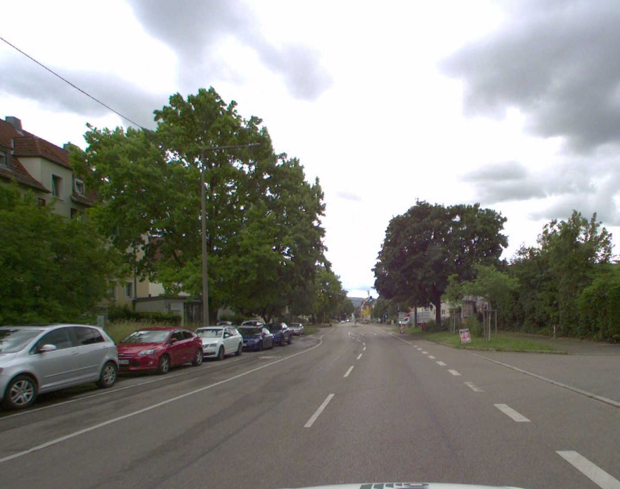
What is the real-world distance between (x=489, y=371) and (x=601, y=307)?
36.3 ft

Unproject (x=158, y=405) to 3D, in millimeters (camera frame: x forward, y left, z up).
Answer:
(8535, 2865, -3100)

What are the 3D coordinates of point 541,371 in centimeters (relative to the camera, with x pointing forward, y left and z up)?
(1097, -671, -354)

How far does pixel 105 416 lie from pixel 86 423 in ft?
2.09

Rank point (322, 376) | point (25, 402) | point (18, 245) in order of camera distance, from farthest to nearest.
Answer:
point (18, 245) > point (322, 376) > point (25, 402)

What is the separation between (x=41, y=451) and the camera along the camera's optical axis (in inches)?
223

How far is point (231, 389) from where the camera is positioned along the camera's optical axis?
1023cm

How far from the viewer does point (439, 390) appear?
9.01 meters

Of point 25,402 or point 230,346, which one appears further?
point 230,346

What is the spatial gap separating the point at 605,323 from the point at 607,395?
13.9 metres

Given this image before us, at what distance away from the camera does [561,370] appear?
11.0 metres

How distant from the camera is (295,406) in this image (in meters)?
7.94

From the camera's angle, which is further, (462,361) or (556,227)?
(556,227)

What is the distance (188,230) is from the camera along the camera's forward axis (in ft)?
100

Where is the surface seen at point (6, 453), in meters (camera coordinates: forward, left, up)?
(5.67, 3.68, -2.58)

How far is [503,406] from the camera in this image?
683 centimetres

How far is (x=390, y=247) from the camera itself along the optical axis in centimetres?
4489

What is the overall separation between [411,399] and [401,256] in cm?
3540

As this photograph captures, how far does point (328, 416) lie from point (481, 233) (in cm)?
3759

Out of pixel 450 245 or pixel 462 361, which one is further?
pixel 450 245

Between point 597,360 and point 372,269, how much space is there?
32.6m

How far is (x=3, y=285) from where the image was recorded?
44.9 feet

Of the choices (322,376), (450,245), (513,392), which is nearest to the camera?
(513,392)
